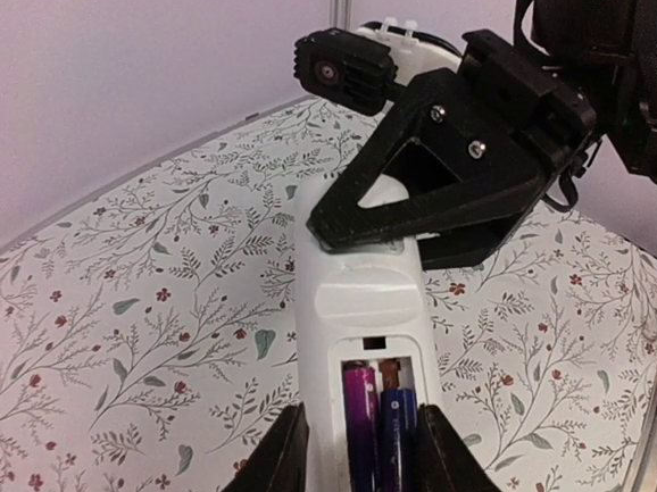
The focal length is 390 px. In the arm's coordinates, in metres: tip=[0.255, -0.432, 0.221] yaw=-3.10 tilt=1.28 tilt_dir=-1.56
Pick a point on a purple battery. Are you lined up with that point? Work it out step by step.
Purple battery: at (359, 380)
Going straight down, the gripper lands at: (359, 431)
Gap right in the image ≈ 0.000 m
Gap up in the image ≈ 0.015 m
Image right, in the arm's axes = (cos(yaw), sin(yaw)) = (cos(-3.10), sin(-3.10)) = (-0.999, -0.042)
Image up, in the arm's axes = (-sin(yaw), cos(yaw)) = (0.042, -0.999)
Move = gap right × image right + gap up × image up = 0.000 × (-0.999, -0.042) + 0.015 × (0.042, -0.999) = (0.001, -0.015) m
Goal = tip + move = (0.255, -0.432) + (0.001, -0.015) = (0.256, -0.447) m
Distance to move = √(0.001² + (-0.015)²) = 0.015 m
Lined up (within 0.02 m)? 0.015 < 0.02, so yes
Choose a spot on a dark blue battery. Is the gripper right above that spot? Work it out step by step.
Dark blue battery: at (398, 400)
Going straight down, the gripper lands at: (359, 431)
Gap right in the image ≈ 0.010 m
Gap up in the image ≈ 0.008 m
Image right, in the arm's axes = (cos(yaw), sin(yaw)) = (cos(-3.10), sin(-3.10)) = (-0.999, -0.042)
Image up, in the arm's axes = (-sin(yaw), cos(yaw)) = (0.042, -0.999)
Move = gap right × image right + gap up × image up = 0.010 × (-0.999, -0.042) + 0.008 × (0.042, -0.999) = (-0.010, -0.008) m
Goal = tip + move = (0.255, -0.432) + (-0.010, -0.008) = (0.245, -0.440) m
Distance to move = √((-0.010)² + (-0.008)²) = 0.013 m
Lined up (within 0.02 m)? 0.013 < 0.02, so yes
